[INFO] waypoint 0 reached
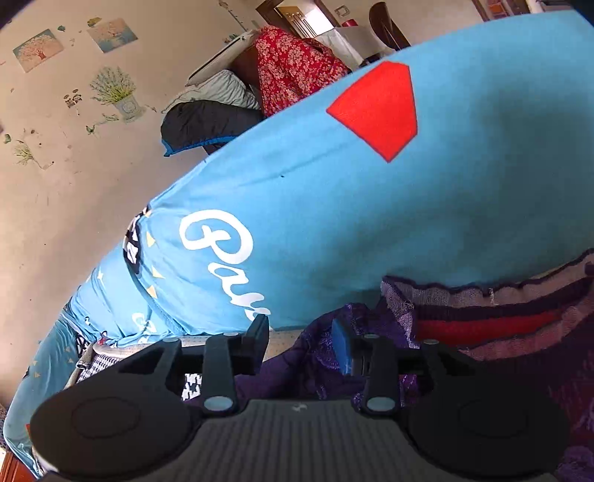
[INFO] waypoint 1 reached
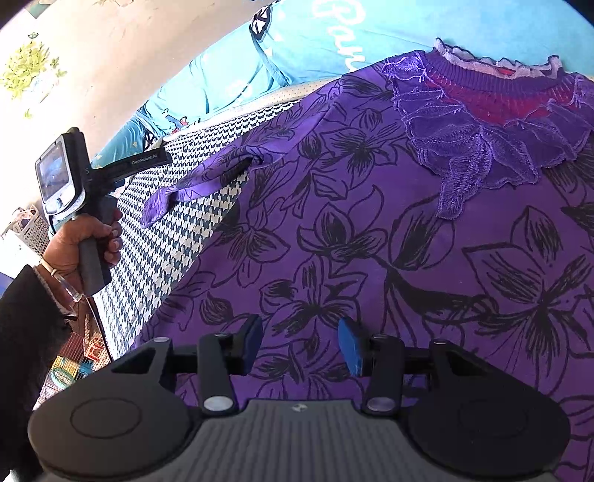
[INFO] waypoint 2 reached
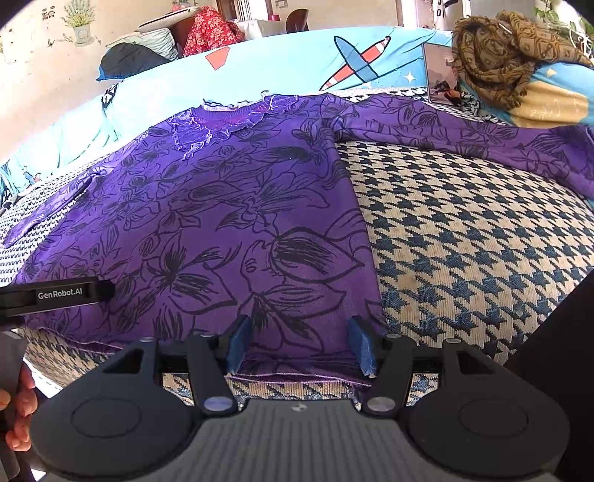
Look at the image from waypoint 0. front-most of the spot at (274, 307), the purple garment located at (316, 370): the purple garment located at (316, 370)
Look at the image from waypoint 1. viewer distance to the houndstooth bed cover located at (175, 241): 38 cm
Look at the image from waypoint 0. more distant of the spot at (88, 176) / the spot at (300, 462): the spot at (88, 176)
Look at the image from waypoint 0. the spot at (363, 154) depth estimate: 16 cm
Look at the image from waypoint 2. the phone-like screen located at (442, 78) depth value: 44 cm
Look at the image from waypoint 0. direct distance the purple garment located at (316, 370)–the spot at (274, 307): 8 cm
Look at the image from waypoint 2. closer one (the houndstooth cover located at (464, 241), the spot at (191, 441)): the spot at (191, 441)
